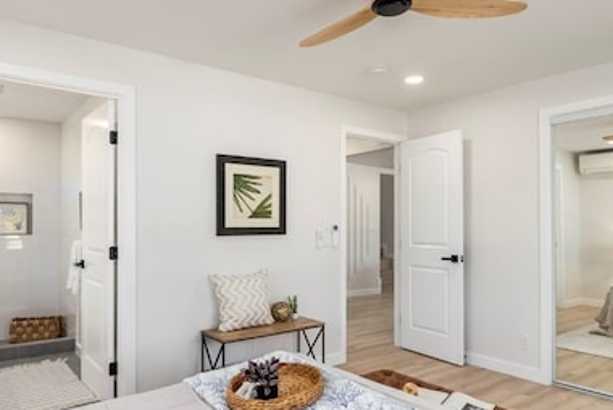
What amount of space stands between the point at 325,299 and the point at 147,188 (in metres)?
1.85

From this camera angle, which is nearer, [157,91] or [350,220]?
[157,91]

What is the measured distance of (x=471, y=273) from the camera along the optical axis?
4.35 m

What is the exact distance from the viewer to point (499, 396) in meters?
3.47

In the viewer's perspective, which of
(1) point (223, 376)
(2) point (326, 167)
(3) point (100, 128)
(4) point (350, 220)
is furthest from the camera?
(4) point (350, 220)

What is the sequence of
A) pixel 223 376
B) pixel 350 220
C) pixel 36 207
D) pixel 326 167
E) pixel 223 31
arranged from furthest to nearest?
pixel 350 220
pixel 36 207
pixel 326 167
pixel 223 31
pixel 223 376

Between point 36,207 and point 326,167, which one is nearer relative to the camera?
point 326,167

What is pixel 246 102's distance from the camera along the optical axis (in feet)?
12.9

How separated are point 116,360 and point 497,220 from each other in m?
3.27

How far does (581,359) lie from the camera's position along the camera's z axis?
3687 millimetres

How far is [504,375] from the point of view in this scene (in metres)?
3.96

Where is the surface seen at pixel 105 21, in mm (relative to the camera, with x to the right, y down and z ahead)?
(-1194, -1092, 2969)

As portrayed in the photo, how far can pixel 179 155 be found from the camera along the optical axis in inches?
141

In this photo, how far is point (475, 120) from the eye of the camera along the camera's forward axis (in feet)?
14.3

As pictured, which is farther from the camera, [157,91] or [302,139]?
[302,139]

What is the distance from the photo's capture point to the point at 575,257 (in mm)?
3704

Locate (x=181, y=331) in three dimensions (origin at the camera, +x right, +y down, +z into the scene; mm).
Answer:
(-905, 932, 3488)

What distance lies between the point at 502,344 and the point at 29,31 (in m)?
4.24

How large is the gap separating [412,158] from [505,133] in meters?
0.99

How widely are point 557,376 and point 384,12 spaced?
3.25 metres

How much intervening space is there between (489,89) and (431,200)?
45.1 inches

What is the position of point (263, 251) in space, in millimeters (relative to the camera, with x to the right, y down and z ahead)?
(-347, 390, 3970)

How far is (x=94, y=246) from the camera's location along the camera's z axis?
373 cm
